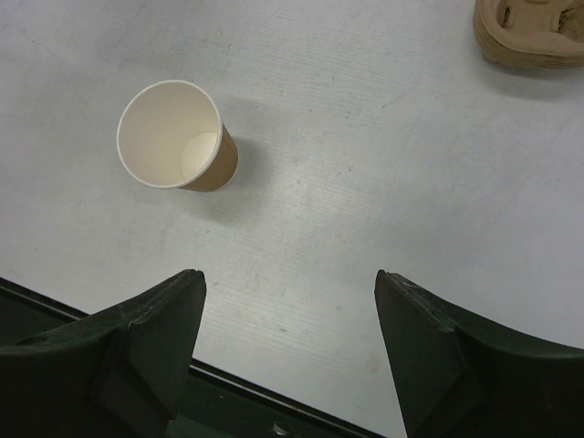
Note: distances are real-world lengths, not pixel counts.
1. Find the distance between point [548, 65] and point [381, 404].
I get 31.2 cm.
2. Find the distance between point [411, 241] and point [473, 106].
I get 13.8 cm.
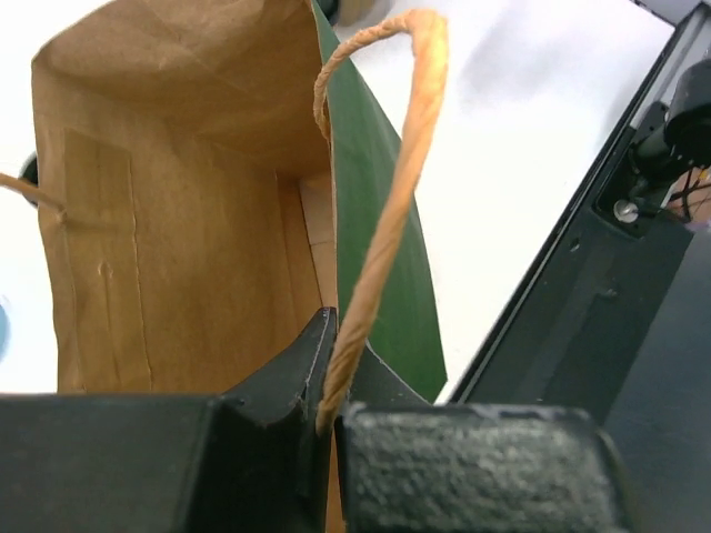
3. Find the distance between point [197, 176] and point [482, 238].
I get 33.3 cm.
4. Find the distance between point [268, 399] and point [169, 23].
I get 18.0 cm.
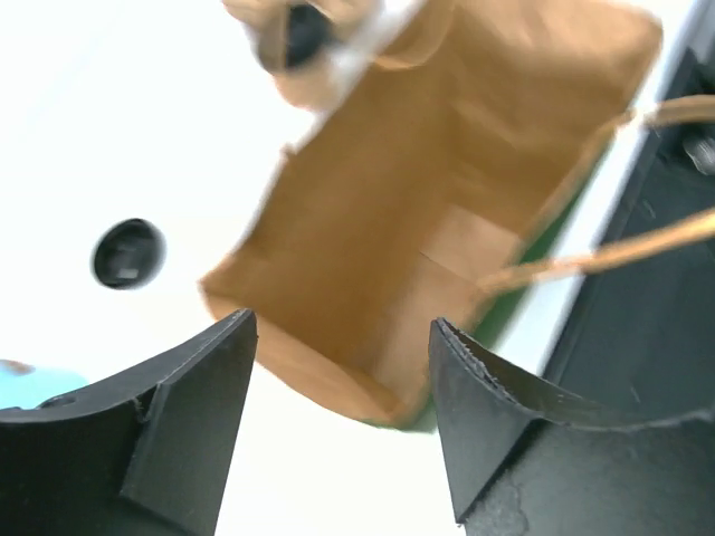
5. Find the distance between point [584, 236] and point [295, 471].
I get 36.8 cm.
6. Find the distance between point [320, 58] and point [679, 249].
I get 40.8 cm.
